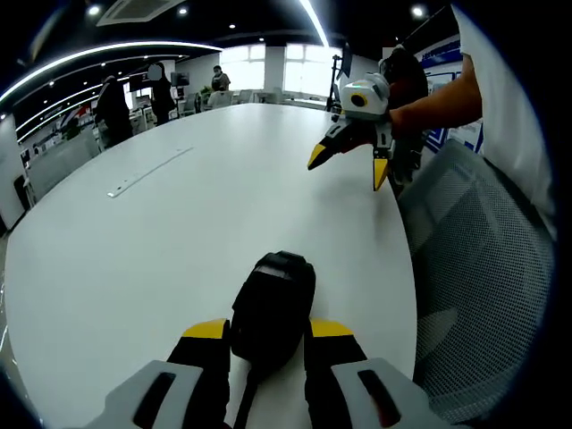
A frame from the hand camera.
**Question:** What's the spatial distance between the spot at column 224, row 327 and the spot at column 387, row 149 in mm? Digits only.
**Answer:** 298

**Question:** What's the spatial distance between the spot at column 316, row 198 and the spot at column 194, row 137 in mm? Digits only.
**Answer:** 548

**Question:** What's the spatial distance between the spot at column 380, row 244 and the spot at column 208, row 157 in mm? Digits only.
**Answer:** 436

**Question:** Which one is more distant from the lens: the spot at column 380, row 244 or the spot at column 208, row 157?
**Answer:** spot at column 208, row 157

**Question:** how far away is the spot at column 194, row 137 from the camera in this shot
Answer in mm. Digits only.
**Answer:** 608

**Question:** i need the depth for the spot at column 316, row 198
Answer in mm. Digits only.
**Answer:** 332

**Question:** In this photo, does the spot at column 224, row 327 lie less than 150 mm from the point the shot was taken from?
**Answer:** yes

